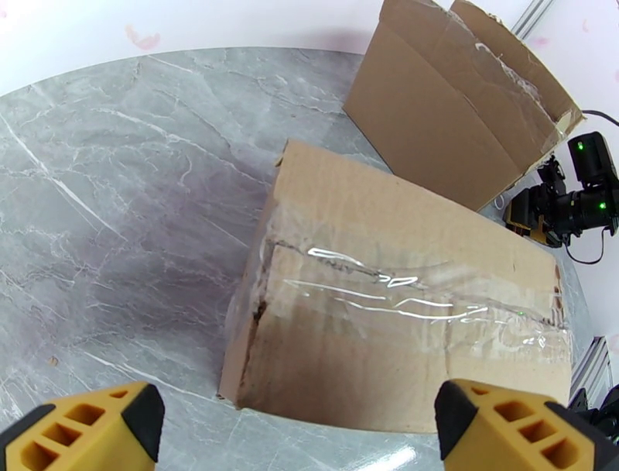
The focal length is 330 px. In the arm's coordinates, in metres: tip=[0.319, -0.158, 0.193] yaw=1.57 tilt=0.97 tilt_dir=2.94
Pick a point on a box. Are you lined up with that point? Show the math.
Box: pixel (459, 107)
Going straight down, the gripper lands at: (289, 401)
Gap right in the image ≈ 0.173 m
Gap up in the image ≈ 0.248 m
Image right, in the arm's axes = (cos(yaw), sin(yaw)) = (cos(1.57), sin(1.57)) = (0.001, 1.000)
Image up, in the arm's axes = (-sin(yaw), cos(yaw)) = (-1.000, 0.001)
Move = gap right × image right + gap up × image up = 0.173 × (0.001, 1.000) + 0.248 × (-1.000, 0.001) = (-0.248, 0.173) m
Goal = tip + move = (0.319, -0.158) + (-0.248, 0.173) = (0.071, 0.015) m
Distance to move = √((-0.248)² + 0.173²) = 0.302 m
Lined up (within 0.02 m)? 0.302 ≥ 0.02, so no
